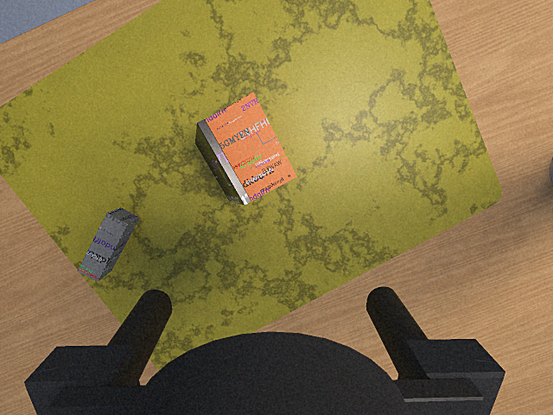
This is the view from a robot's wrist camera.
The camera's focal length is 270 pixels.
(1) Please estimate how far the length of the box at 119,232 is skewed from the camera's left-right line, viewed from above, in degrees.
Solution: 58 deg
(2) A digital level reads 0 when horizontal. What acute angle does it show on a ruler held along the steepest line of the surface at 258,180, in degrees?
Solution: 0 deg
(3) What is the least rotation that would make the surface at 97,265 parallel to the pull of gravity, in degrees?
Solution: 90 deg
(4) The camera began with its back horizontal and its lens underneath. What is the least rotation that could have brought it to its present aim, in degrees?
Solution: 12 deg
